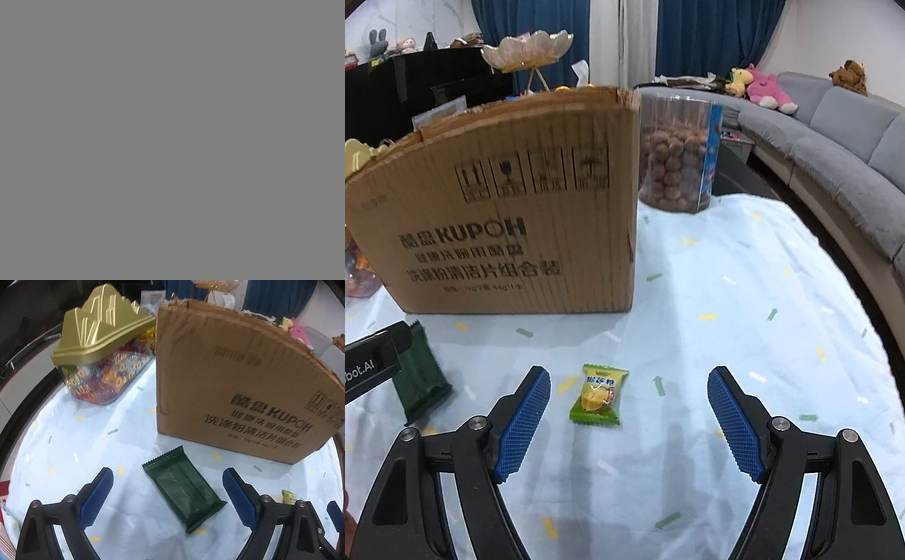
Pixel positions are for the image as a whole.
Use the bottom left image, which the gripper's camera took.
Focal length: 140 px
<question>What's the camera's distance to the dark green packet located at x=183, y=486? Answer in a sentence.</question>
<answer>Looking through the camera, the dark green packet located at x=183, y=486 is about 14.1 centimeters away.</answer>
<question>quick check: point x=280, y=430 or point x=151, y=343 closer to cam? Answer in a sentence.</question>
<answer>In the depth comparison of point x=280, y=430 and point x=151, y=343, the closer one is point x=280, y=430.</answer>
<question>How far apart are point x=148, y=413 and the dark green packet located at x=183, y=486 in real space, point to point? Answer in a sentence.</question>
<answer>Taking depth into account, point x=148, y=413 and the dark green packet located at x=183, y=486 are 11.7 centimeters apart.</answer>
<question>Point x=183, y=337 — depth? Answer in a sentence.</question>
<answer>From the viewpoint of this photo, point x=183, y=337 is 8.3 centimeters away.</answer>
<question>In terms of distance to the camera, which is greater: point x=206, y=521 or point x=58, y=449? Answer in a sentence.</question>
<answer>Of point x=206, y=521 and point x=58, y=449, the one sitting further away is point x=58, y=449.</answer>
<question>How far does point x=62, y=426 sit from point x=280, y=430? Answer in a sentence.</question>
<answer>The 3D distance between point x=280, y=430 and point x=62, y=426 comes to 30.4 centimeters.</answer>
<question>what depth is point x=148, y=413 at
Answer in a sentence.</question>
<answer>Point x=148, y=413 is at a depth of 21.1 centimeters.</answer>
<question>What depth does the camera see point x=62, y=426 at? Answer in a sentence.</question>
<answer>Point x=62, y=426 is at a depth of 18.5 centimeters.</answer>
